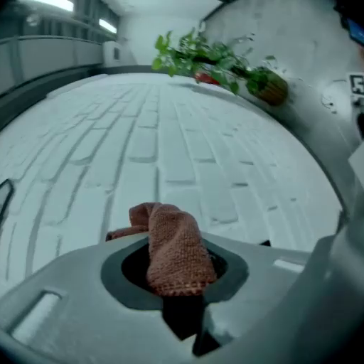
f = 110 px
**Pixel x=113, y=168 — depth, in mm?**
Roughly 161 millimetres from the viewpoint.

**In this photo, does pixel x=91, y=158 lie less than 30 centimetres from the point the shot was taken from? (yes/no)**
yes

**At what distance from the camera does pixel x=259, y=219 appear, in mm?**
The camera is 164 millimetres from pixel x=259, y=219.

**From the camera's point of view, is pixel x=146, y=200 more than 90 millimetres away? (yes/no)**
yes

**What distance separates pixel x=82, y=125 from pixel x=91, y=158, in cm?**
Around 18 centimetres.

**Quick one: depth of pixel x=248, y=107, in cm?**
Roughly 88 centimetres from the viewpoint.

